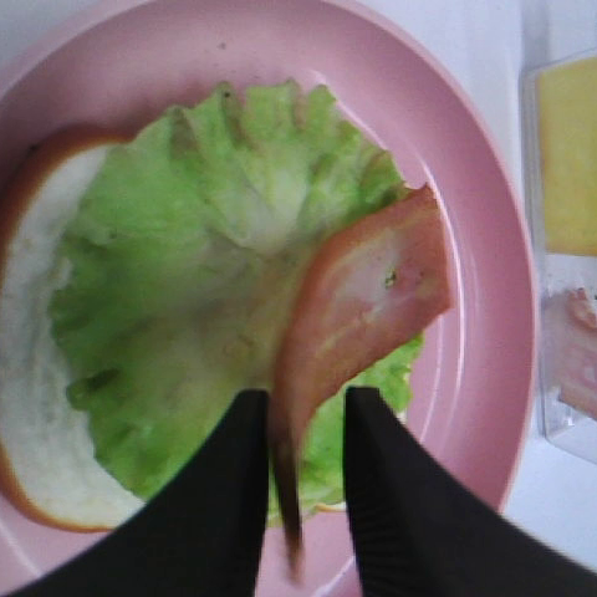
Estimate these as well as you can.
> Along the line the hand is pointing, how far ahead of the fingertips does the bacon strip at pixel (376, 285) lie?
Approximately 62 millimeters.
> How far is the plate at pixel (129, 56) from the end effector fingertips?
Approximately 95 millimeters.
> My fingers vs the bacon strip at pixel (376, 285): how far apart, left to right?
22 millimeters right.
